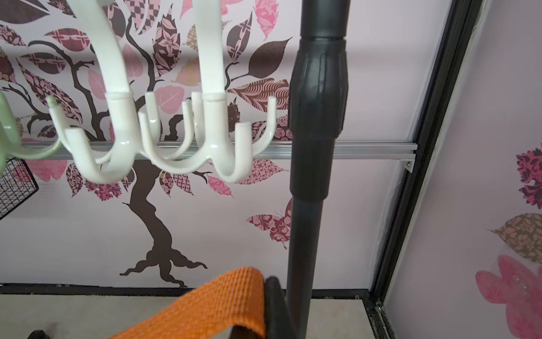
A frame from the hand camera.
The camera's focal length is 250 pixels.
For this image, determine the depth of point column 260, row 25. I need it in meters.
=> Roughly 0.430 m.
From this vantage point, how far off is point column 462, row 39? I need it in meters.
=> The depth is 0.415 m.
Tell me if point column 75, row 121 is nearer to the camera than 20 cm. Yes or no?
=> No
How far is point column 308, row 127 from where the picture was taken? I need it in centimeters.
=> Looks like 13.9 cm.
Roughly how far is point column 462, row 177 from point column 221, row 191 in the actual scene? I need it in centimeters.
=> roughly 49.4 cm
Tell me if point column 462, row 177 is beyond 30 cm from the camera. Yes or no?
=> Yes
